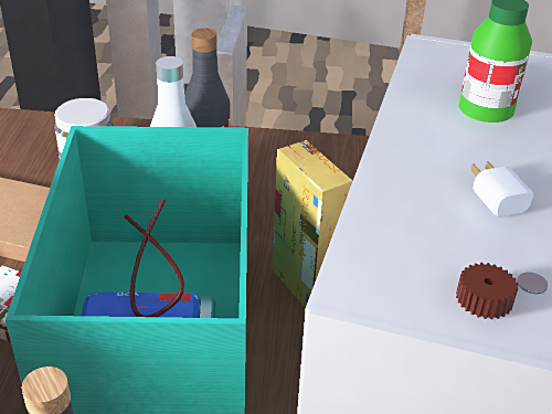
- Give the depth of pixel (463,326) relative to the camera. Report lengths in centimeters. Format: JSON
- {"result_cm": 51.8}
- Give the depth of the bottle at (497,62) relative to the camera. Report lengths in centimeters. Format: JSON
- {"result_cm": 68.0}
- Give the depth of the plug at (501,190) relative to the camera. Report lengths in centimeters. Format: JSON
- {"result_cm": 59.8}
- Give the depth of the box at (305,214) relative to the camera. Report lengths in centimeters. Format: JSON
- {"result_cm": 83.8}
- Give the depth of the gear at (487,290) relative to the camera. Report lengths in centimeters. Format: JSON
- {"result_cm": 52.1}
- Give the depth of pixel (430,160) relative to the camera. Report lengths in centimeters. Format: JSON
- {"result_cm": 66.6}
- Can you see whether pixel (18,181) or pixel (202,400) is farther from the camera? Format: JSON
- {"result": "pixel (18,181)"}
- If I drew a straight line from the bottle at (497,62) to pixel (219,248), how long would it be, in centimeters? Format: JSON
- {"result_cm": 43.1}
